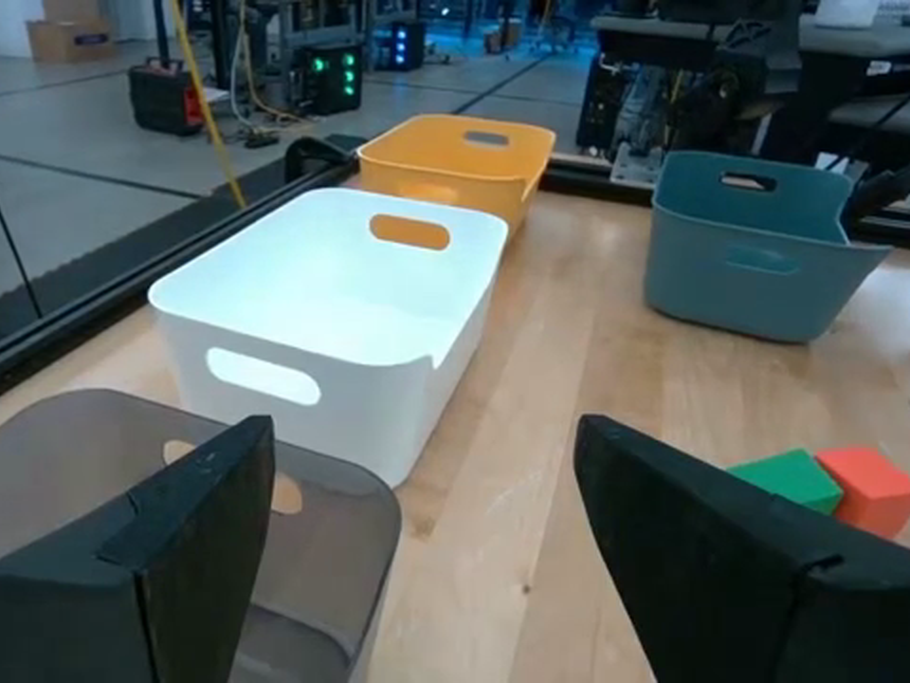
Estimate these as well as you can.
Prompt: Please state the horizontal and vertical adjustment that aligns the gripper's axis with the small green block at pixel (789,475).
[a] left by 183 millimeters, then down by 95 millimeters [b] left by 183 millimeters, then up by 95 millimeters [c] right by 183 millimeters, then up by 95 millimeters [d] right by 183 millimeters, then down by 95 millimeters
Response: d

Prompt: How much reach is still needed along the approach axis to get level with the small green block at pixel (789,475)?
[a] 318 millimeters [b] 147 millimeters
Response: b

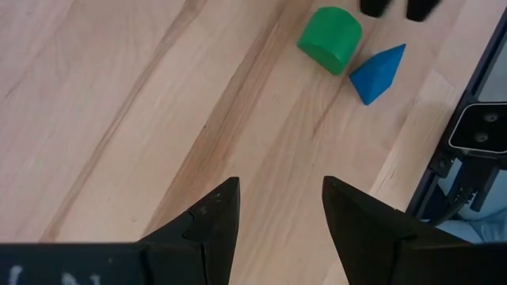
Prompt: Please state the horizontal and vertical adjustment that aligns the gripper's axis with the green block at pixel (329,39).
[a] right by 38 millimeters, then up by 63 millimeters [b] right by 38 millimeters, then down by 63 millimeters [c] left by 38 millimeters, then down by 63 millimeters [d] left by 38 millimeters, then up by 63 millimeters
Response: a

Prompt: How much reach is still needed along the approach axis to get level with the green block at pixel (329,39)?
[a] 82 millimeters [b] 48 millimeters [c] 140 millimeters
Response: a

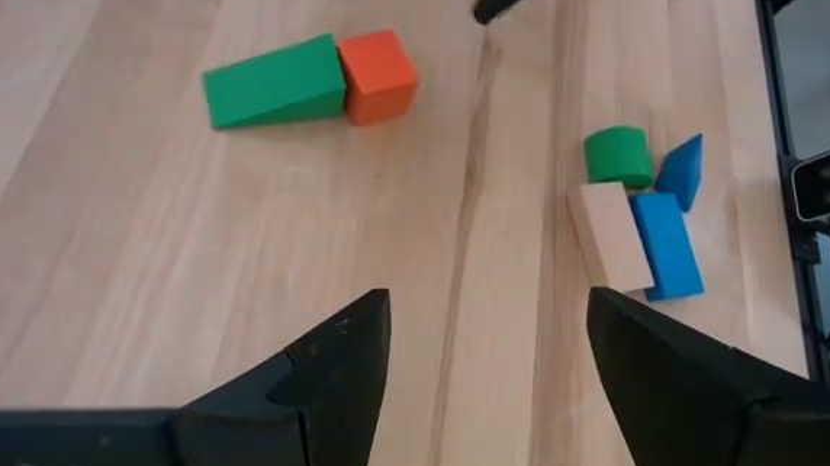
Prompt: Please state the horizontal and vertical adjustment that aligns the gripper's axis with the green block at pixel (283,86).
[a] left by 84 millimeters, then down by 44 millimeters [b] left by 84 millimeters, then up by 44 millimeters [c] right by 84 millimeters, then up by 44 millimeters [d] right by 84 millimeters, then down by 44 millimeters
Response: b

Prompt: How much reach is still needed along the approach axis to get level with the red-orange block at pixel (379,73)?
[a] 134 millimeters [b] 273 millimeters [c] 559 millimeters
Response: a

